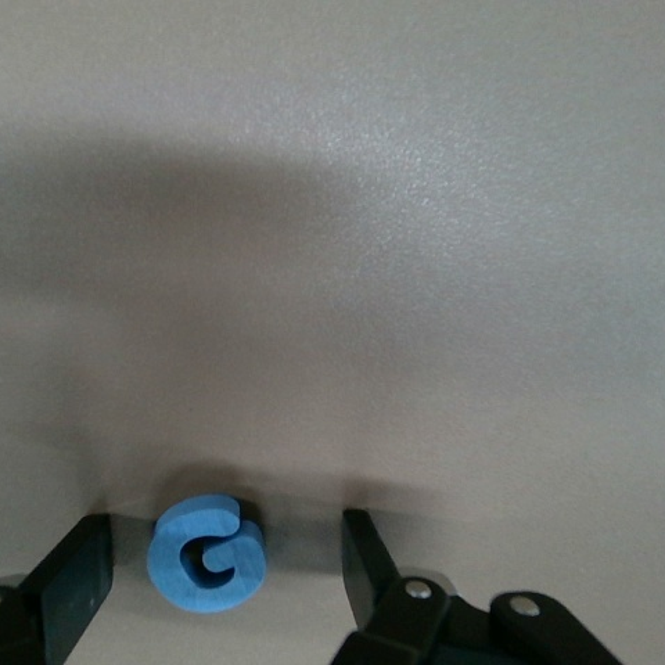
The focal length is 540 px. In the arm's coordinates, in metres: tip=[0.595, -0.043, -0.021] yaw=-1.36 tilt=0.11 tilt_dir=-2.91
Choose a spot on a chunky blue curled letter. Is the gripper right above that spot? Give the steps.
Chunky blue curled letter: pixel (207, 556)
Where the gripper would land: (224, 529)
Error right in the picture ≈ -0.003 m
Error up in the picture ≈ 0.007 m, ignoring height (the point only appears below the landing spot because of the viewpoint)
Picture right, in the arm's axes = (cos(yaw), sin(yaw)) = (cos(-1.36), sin(-1.36)) = (0.209, -0.978)
Picture up, in the arm's axes = (-sin(yaw), cos(yaw)) = (0.978, 0.209)
Move = error right * picture right + error up * picture up = -0.003 * (0.209, -0.978) + 0.007 * (0.978, 0.209) = (0.006, 0.004) m
New position = tip + move = (0.595, -0.043) + (0.006, 0.004) = (0.601, -0.039) m
Distance to move = sqrt(0.006^2 + 0.004^2) = 0.007 m
Lined up (within 0.02 m)? 0.007 < 0.02, so yes
